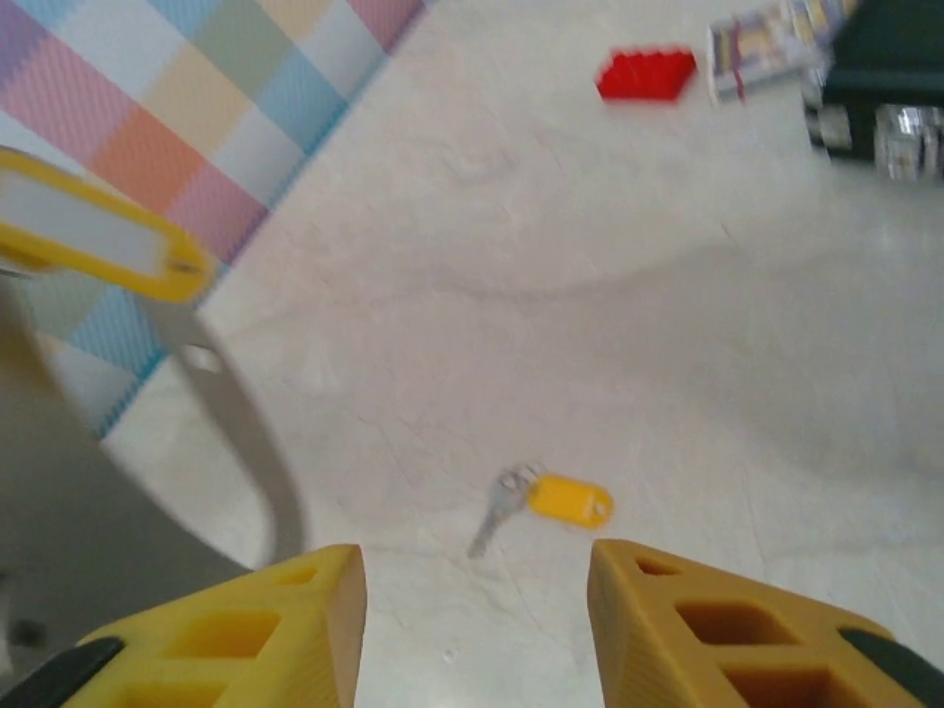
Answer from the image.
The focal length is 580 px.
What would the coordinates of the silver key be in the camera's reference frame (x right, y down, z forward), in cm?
[2.6, 7.8, 33.5]
